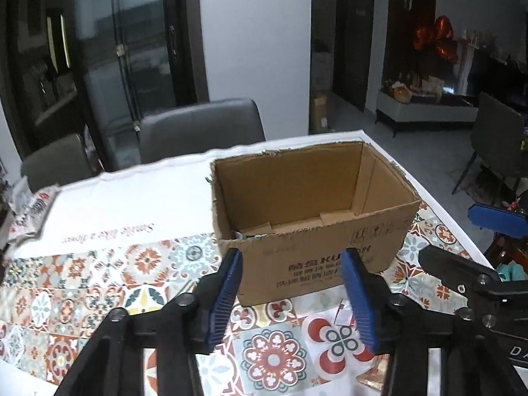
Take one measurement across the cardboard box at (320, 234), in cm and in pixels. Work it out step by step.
Real size ≈ 19.9 cm
Opposite edges: (304, 147), (330, 286)
Size in the image = √((330 − 304)² + (286 − 147)²) = 141 px
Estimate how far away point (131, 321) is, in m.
0.065
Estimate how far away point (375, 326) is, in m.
0.069
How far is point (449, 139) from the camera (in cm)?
233.8
